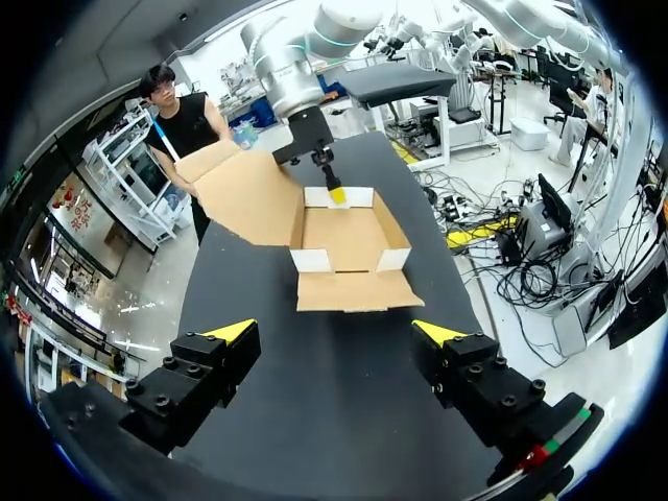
In the actual world, pixel 511,349 is how far from the box seen at 350,240 (cm)? Number only.
93.7
When you look at this picture and think about how far things are from the camera, which would you say is nearer, pixel 297,166 or the box seen at 350,240?
box seen at 350,240
Now find how far pixel 312,429 is from pixel 504,191. I need it in cm. Number only.
168.3
pixel 504,191 further from lens than pixel 384,367
Yes
Which of pixel 312,429 and pixel 390,68 is at the front, depth-wise?
pixel 312,429
What distance is pixel 200,112 from the camera at (cm)? Number only.
84.2
I'm wondering how far pixel 297,166 is from pixel 390,68. I need it in cm. Number only.
156.6
